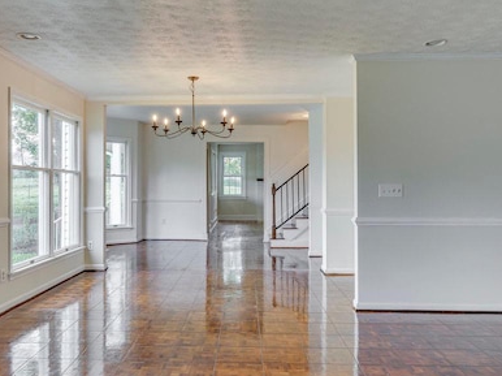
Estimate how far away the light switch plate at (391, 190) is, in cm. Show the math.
Opposite edges: (377, 190), (403, 190)
Physical size ≈ 23.5 cm
Apparent size = 403 - 377 = 26 px
Focal length ≈ 460 px
Depth = focal length · physical size / apparent size = 460 · 23.5 / 26 = 415.8 cm
